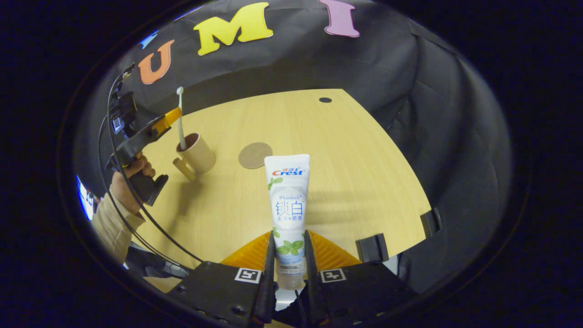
Operator: How much distance separates the camera from the desktop at 355,173? Answer in millimeters. Reply in plain English.
Robot: It's roughly 323 millimetres from the lens.
Operator: Tell me: the point at 378,238 or the point at 247,85, which is nearer the camera? Reply in plain English.
Robot: That's the point at 378,238.
Operator: How far does the point at 313,94 lie from the point of view of this shot? Answer in millimeters. Reply in plain English.
Robot: Maybe 592 millimetres.
